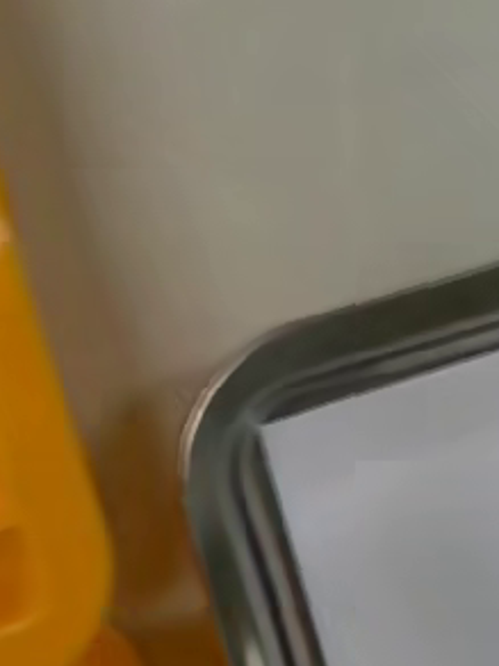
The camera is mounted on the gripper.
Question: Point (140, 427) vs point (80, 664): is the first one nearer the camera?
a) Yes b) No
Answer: b

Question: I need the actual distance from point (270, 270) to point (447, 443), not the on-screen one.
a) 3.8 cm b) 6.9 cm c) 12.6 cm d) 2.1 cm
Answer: b

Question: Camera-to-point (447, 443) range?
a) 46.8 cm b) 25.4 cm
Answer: b

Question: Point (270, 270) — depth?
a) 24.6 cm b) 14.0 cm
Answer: a

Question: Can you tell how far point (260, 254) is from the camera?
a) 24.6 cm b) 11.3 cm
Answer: a

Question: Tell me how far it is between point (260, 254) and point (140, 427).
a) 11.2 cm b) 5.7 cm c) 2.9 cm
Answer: b

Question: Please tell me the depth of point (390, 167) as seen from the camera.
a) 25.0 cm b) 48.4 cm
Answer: a

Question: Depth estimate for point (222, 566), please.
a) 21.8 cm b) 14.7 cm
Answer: a

